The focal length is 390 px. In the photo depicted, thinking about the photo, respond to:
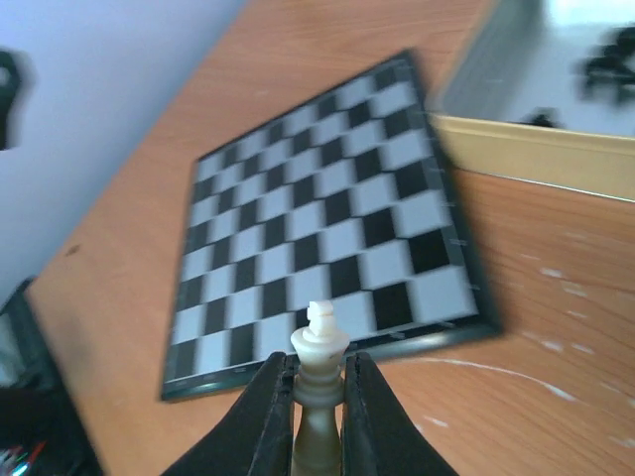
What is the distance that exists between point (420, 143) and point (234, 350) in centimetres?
22.1

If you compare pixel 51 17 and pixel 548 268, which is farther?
pixel 51 17

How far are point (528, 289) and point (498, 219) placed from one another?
0.172ft

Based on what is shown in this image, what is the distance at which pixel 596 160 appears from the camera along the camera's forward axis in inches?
8.29

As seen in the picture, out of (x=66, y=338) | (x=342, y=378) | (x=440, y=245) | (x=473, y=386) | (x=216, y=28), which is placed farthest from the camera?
(x=216, y=28)

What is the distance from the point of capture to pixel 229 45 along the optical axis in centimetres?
62.7

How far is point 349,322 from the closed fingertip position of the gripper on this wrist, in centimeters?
17.5

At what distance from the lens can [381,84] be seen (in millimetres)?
364

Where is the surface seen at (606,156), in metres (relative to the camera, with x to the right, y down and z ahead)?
(0.154, -0.043, 0.204)

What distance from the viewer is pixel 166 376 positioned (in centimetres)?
33.5

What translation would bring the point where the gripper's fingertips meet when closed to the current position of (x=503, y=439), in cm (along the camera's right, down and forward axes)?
(9.9, 7.7, 11.1)

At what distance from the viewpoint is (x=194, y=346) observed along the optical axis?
33.3 centimetres

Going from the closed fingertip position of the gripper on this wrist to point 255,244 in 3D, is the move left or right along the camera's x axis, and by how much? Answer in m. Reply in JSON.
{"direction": "left", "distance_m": 0.057}

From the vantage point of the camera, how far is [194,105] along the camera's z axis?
58.9 centimetres

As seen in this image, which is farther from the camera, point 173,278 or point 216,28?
point 216,28

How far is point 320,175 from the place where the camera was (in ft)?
1.147

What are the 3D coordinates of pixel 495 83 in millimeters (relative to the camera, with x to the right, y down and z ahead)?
(145, -123, 312)

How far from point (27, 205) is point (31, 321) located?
18.6cm

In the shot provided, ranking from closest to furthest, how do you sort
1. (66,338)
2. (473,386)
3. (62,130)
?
(473,386)
(66,338)
(62,130)

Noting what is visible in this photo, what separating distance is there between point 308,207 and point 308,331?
0.256m

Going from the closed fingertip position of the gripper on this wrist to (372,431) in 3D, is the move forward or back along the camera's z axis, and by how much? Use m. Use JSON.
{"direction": "back", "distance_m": 0.039}

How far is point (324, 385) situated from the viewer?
0.083m

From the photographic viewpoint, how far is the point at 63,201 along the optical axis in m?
0.634

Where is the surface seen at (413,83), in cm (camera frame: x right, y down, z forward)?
(8.5, -13.5, 34.3)

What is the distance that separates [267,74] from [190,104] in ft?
0.510

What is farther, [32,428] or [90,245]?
[90,245]

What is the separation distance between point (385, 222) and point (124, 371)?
0.305 m
